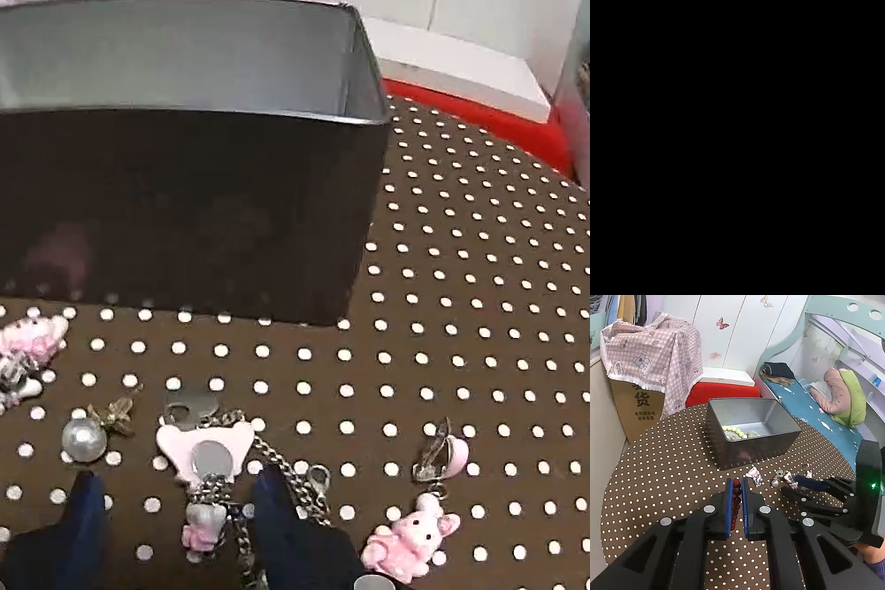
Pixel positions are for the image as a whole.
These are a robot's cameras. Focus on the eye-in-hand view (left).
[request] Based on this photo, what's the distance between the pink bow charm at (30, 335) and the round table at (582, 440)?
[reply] about 6.7 inches
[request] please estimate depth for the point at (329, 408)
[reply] about 5.8 inches
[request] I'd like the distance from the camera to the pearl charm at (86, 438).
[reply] about 4.8 inches
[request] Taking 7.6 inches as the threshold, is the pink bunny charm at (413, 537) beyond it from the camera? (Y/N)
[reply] N
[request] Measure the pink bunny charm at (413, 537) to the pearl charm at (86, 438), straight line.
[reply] about 3.2 inches
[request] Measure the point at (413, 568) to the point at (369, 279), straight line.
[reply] about 3.7 inches
